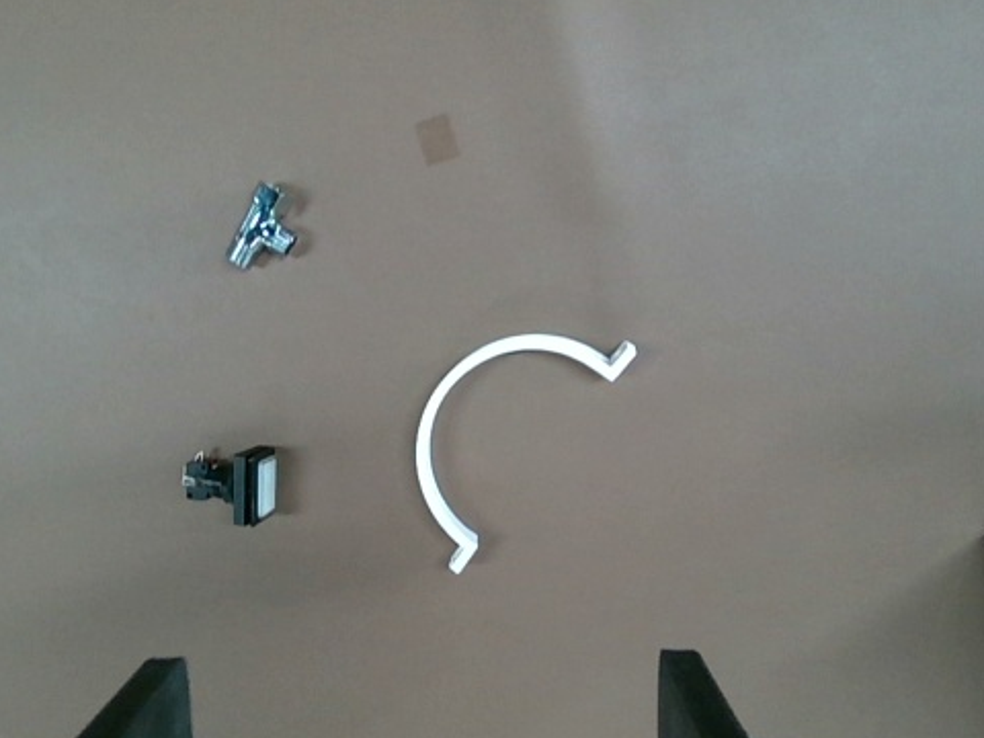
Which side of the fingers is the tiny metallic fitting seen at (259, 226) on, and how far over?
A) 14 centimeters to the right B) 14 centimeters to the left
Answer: B
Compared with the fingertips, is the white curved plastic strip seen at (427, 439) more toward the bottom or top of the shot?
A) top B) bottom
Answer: A
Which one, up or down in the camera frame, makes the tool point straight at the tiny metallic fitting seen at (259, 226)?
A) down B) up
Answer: B
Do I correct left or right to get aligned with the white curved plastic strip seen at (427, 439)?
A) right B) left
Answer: B
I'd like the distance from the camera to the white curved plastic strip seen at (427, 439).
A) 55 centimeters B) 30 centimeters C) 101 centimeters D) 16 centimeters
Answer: A
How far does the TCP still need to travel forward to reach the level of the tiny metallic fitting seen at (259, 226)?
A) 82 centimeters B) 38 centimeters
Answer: B
